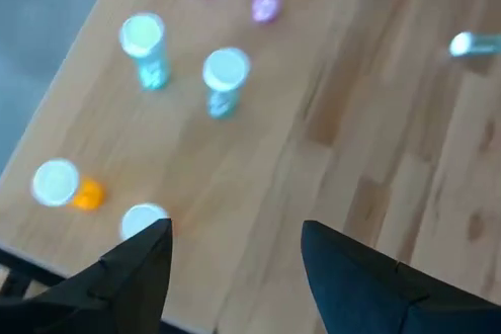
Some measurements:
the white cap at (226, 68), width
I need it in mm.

29

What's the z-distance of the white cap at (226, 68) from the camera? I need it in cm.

20.9

